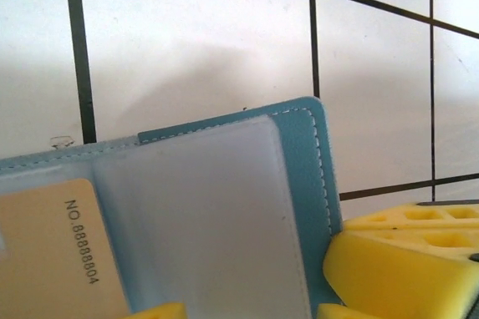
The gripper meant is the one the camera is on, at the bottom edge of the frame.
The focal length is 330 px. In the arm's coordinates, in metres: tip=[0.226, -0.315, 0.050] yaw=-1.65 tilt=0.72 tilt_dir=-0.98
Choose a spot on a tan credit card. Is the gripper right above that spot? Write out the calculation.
Tan credit card: pixel (51, 284)
Where the gripper would land: (193, 284)
Error right in the image: about -0.048 m
Error up in the image: about 0.010 m
Image right, in the arm's axes = (cos(yaw), sin(yaw)) = (cos(-1.65), sin(-1.65)) = (-0.079, -0.997)
Image up, in the arm's axes = (-sin(yaw), cos(yaw)) = (0.997, -0.079)
Move = error right * image right + error up * image up = -0.048 * (-0.079, -0.997) + 0.010 * (0.997, -0.079) = (0.014, 0.047) m
Target = tip + move = (0.226, -0.315) + (0.014, 0.047) = (0.240, -0.268) m
Length of the move = sqrt(0.014^2 + 0.047^2) = 0.049 m
Lined up (within 0.02 m)? 0.049 >= 0.02, so no
